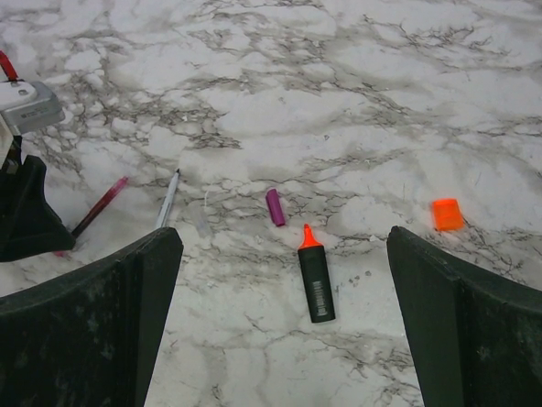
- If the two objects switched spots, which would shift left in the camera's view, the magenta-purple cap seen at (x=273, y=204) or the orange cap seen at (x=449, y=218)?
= the orange cap
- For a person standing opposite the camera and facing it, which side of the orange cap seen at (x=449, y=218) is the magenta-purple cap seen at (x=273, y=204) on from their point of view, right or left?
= right
